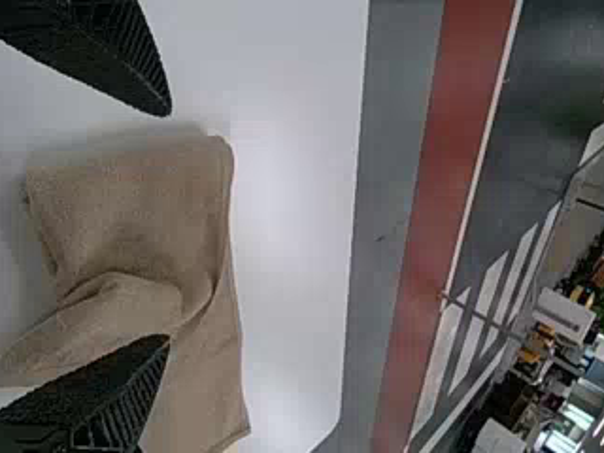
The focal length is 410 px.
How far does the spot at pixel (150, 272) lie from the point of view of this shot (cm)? It's about 38.8 centimeters away.
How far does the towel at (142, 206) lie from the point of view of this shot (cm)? It's about 36.4 centimeters away.
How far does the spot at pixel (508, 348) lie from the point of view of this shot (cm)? It's about 735.5 centimeters away.
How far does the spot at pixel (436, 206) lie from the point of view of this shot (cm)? It's about 275.9 centimeters away.
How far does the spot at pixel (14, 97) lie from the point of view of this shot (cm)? It's about 29.5 centimeters away.
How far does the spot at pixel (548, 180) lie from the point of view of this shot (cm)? It's about 467.0 centimeters away.
